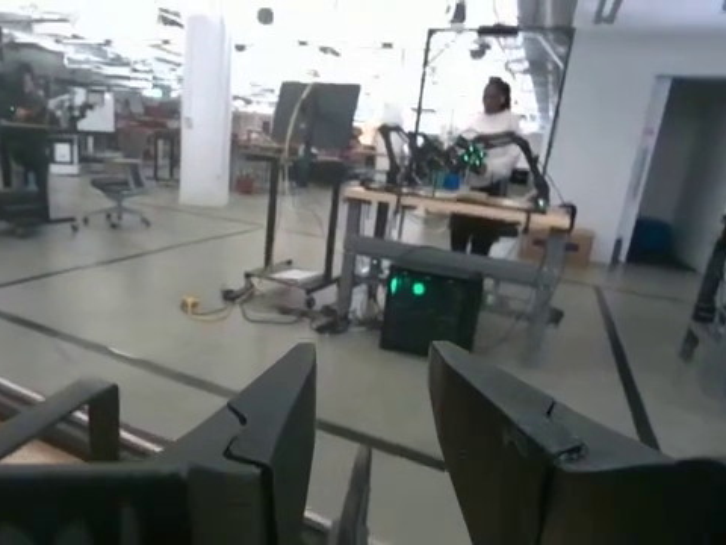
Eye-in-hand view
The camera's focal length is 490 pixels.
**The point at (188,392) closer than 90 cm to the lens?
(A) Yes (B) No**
B

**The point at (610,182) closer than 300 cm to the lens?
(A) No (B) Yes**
A

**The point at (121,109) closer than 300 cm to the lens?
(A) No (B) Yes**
A

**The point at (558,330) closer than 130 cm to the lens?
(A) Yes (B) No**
B

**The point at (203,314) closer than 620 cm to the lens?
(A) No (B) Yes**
B

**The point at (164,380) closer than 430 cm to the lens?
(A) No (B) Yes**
B

